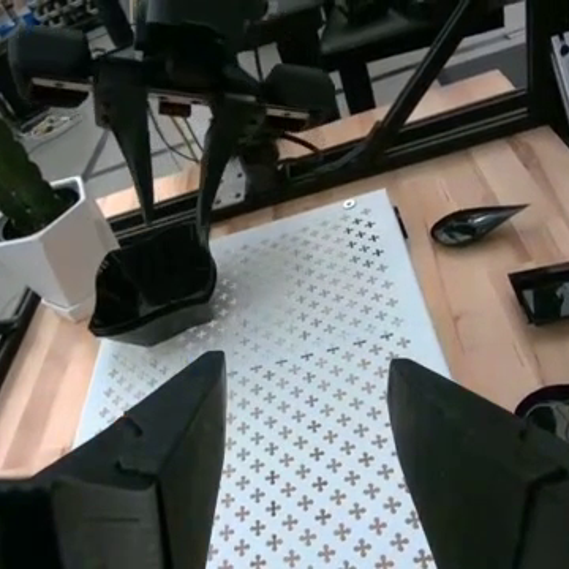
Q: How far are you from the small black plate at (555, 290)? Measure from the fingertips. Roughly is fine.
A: About 16 in straight-line.
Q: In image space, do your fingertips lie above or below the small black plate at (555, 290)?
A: In the camera image, the fingertips are below the small black plate at (555, 290).
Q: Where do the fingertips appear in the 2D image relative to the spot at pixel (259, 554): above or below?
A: In the 2D image, the fingertips are above the spot at pixel (259, 554).
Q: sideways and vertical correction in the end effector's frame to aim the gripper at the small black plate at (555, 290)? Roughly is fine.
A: Move 9 in right and 4 in down.
